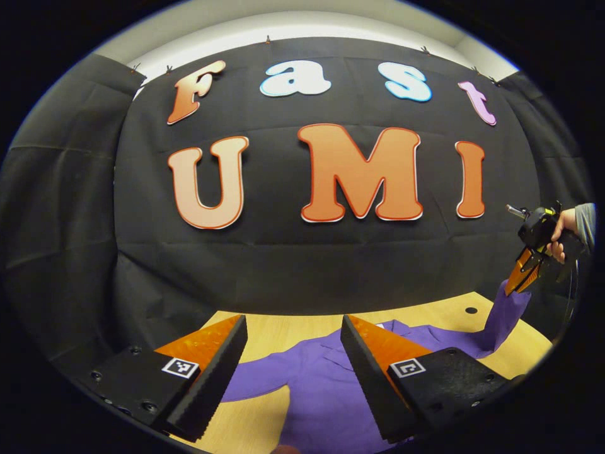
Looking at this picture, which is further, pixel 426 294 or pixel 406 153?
pixel 426 294

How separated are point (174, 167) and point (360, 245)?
0.72 m

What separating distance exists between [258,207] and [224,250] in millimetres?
218

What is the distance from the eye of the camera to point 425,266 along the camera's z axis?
62.7 centimetres

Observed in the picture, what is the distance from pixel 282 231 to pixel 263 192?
0.485 ft

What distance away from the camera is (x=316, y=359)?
455 millimetres

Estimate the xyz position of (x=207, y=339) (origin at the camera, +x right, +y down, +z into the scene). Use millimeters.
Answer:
(-58, 78, 95)

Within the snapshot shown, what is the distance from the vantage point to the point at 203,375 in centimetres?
5.8

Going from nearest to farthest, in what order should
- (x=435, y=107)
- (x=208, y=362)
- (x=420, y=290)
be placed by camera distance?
(x=208, y=362) → (x=435, y=107) → (x=420, y=290)

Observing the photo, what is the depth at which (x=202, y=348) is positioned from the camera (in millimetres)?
84

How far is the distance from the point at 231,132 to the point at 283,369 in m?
0.83

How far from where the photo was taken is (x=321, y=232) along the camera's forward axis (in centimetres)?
61.1

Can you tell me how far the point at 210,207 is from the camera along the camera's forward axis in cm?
62.3

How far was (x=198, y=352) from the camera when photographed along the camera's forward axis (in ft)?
0.26

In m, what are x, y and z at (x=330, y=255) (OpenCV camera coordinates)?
(0.090, 0.101, 0.634)

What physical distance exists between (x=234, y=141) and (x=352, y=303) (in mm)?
766

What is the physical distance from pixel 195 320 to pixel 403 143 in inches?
44.02

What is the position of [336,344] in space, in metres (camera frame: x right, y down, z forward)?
(0.111, 0.410, 0.517)

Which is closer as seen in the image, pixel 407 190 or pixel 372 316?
pixel 407 190

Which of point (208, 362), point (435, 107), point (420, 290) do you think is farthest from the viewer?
point (420, 290)

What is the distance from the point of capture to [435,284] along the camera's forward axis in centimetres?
64.6

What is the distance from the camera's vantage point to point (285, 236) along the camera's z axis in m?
0.62

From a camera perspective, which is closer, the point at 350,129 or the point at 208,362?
the point at 208,362
